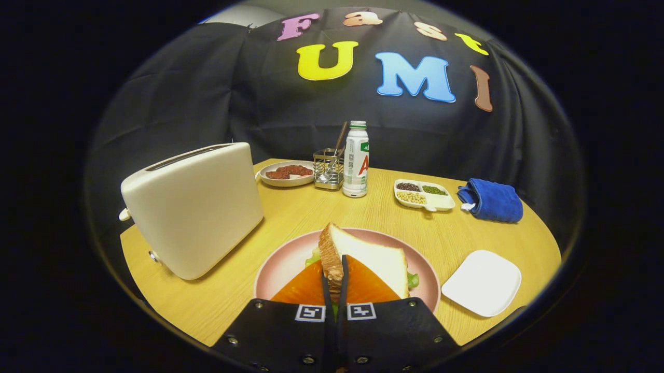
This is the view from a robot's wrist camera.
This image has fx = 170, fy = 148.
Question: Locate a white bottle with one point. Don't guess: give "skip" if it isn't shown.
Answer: x=356, y=160

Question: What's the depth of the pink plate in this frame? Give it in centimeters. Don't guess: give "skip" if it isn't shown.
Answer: I'd say 18.7 centimetres.

